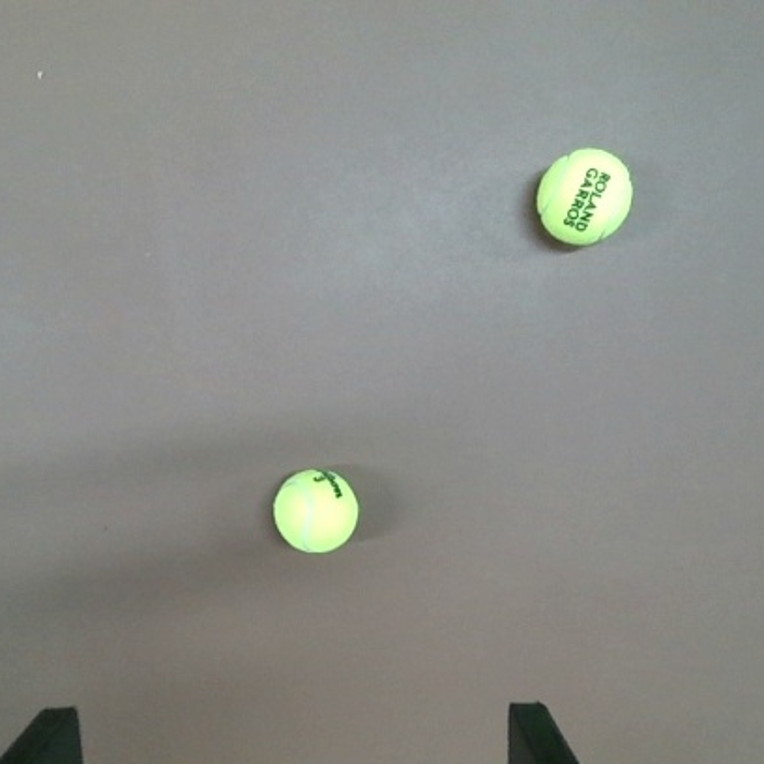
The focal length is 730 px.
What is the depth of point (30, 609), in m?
0.65
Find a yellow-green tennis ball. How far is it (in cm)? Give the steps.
Pixel: (587, 191)
Endpoints: (553, 165), (617, 228)
Apparent size = sqrt((617 - 553)^2 + (228 - 165)^2) = 90 px
True size ≈ 6.6 cm
Distance = focal length * true size / apparent size = 730 * 6.6 / 90 = 53.5 cm
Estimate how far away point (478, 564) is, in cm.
63.8
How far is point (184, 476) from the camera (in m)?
0.63
